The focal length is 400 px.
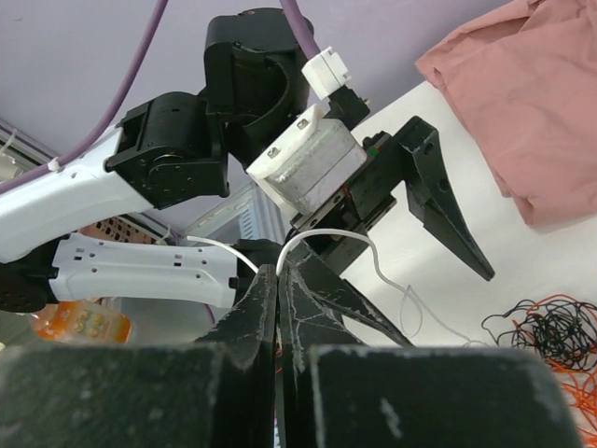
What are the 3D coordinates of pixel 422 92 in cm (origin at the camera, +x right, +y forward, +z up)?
(19.5, 64.4, 20.7)

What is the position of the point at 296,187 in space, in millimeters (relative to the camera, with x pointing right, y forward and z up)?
(-1, 190, 17)

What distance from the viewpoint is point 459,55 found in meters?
0.599

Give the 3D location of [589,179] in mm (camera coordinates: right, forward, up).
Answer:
(298, 423, 45)

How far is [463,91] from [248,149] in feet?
1.286

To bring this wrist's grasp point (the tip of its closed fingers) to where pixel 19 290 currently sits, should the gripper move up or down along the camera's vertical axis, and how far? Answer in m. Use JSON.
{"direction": "down", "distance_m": 0.049}

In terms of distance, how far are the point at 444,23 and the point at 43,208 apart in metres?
0.613

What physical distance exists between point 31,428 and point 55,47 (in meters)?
0.656

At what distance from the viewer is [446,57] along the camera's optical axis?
615mm

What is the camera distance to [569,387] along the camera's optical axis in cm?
36.0

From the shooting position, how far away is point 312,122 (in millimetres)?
185

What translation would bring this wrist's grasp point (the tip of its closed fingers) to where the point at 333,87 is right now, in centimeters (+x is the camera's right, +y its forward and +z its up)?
(2.4, 4.0, 8.1)

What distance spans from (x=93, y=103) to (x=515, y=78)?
60.2 centimetres

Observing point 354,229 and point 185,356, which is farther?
point 354,229

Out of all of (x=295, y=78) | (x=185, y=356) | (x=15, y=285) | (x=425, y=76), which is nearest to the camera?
(x=185, y=356)

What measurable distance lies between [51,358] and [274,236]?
64.5 cm

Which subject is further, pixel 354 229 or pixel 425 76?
pixel 425 76

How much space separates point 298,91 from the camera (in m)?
0.253

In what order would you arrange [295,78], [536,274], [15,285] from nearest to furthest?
[295,78] → [15,285] → [536,274]

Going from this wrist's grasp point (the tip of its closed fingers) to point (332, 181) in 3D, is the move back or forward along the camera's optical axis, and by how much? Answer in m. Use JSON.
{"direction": "forward", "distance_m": 0.048}

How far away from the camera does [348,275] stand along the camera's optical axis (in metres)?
0.557

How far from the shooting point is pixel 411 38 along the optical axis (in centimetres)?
64.2

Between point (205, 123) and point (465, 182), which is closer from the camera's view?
point (205, 123)

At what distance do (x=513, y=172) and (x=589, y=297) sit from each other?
0.156m

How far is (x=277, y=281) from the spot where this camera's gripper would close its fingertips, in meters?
0.027

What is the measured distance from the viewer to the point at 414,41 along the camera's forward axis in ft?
2.122

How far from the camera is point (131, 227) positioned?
0.833m
